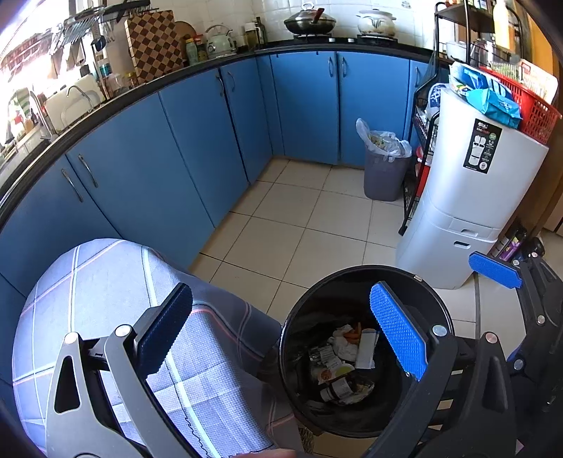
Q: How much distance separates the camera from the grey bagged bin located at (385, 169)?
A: 0.946 m or so.
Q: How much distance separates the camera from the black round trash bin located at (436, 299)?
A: 0.218 m or so.
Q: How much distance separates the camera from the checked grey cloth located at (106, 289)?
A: 0.207 m or so.
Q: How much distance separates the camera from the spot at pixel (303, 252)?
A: 0.954 m or so.
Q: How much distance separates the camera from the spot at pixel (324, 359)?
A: 0.373 m or so.
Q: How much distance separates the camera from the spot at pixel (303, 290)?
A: 0.828 m or so.
